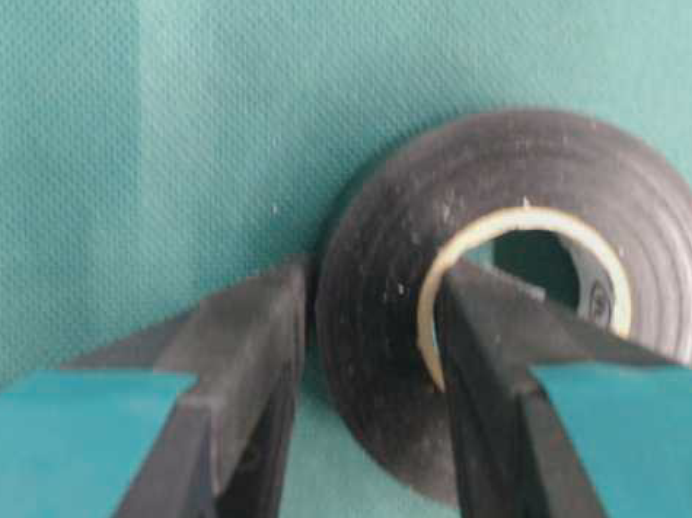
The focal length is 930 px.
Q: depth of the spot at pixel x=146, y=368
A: I'd say 4.0 inches.
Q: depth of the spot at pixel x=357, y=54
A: I'd say 6.6 inches.
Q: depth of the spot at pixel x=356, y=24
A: I'd say 6.5 inches.
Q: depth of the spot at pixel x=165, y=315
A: I'd say 6.6 inches.
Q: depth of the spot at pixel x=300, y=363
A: I'd say 6.1 inches.
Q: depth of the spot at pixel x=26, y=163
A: I'd say 6.2 inches.
